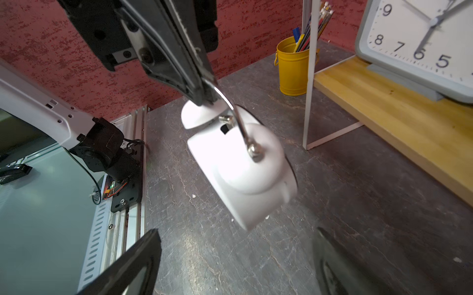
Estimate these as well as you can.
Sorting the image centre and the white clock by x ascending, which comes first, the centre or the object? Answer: the centre
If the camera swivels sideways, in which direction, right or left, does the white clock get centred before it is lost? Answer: right
